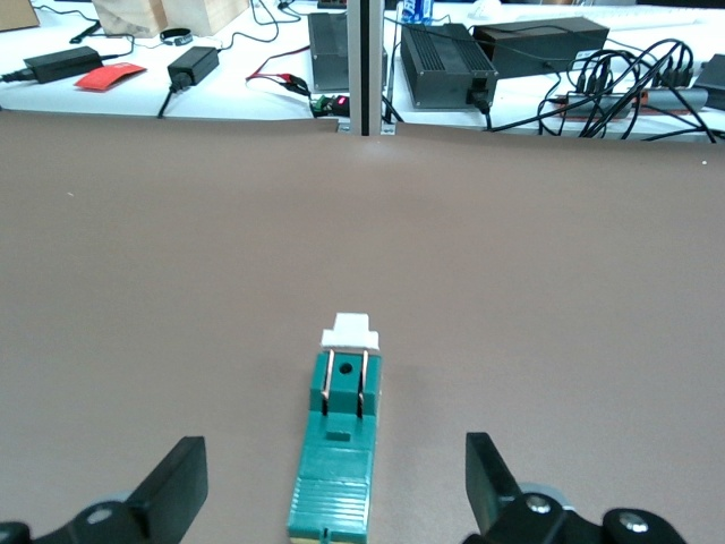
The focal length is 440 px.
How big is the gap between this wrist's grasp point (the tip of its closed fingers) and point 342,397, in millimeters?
101

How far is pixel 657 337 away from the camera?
0.348 meters

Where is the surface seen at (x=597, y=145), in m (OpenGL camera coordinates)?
(0.302, 0.171, -0.569)

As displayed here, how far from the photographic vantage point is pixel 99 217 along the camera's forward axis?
46.2cm

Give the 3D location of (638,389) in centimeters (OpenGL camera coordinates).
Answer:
(19.7, -8.1, -31.5)

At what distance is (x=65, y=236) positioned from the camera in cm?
44.1

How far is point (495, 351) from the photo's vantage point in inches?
13.39

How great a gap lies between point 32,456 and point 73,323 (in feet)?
0.372

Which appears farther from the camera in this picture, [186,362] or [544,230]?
[544,230]

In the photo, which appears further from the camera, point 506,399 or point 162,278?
point 162,278

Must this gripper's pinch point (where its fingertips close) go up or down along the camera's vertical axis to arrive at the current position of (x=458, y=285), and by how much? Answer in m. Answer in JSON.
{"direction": "up", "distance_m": 0.055}

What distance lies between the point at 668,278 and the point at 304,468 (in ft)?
1.185

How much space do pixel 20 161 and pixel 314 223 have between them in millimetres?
398

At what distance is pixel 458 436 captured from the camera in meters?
0.291

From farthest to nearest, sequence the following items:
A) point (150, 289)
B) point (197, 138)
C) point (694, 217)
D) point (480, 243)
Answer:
point (197, 138), point (694, 217), point (480, 243), point (150, 289)

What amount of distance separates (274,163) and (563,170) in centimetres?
35.0

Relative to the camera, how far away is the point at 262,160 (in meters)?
0.541

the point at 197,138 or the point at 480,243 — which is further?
the point at 197,138

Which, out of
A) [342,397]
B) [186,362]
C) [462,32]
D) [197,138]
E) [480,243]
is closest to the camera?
[342,397]

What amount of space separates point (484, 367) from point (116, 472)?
25.9 cm

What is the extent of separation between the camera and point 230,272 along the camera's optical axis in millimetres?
403

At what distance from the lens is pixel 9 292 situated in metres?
0.385

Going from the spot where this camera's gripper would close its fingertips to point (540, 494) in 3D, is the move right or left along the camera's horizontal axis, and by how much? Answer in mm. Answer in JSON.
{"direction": "right", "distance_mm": 53}

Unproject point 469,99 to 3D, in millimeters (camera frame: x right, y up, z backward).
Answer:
(152, 260, -641)

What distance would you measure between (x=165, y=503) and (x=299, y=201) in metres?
0.390

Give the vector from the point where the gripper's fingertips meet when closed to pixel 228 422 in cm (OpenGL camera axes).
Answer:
(-8.4, -3.7, -13.5)

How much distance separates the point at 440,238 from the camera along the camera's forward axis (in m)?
0.436
